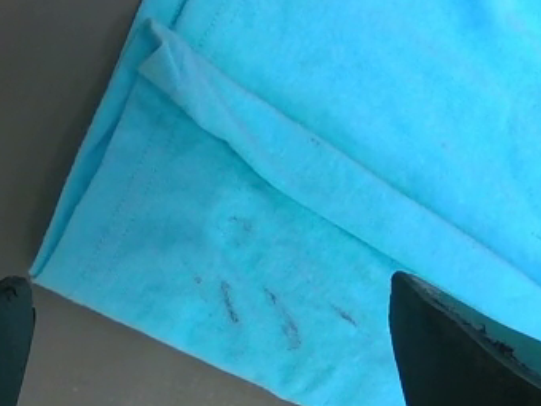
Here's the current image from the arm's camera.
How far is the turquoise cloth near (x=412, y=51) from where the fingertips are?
Roughly 6 inches.

